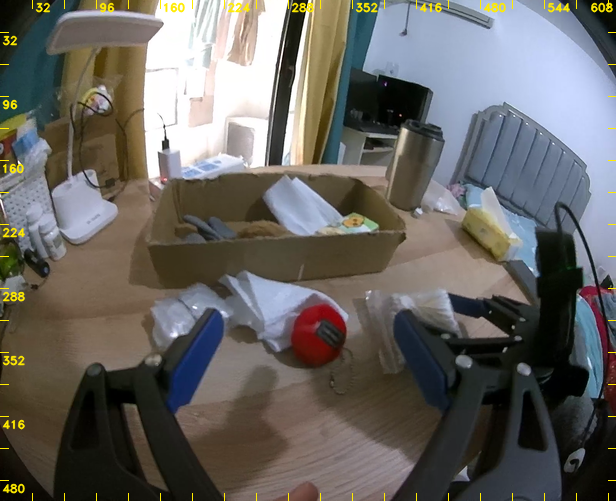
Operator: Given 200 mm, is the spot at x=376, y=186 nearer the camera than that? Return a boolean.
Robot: False
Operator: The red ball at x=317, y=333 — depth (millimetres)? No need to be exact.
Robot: Roughly 169 mm.
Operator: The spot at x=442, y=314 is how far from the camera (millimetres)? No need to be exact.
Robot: Roughly 188 mm.
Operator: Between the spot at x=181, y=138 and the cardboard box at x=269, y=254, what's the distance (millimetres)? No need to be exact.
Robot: Roughly 2396 mm.
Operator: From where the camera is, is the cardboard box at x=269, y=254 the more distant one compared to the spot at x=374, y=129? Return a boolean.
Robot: False
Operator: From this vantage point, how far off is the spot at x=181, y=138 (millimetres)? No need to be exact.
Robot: Roughly 1946 mm.
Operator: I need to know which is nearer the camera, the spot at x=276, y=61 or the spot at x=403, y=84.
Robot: The spot at x=276, y=61.
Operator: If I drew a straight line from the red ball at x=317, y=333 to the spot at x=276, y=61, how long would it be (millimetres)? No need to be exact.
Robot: Roughly 1332 mm.
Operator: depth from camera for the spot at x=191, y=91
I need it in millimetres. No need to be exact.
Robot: Roughly 1723 mm.
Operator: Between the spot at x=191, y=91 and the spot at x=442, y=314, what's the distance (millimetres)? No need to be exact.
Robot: Roughly 2534 mm.
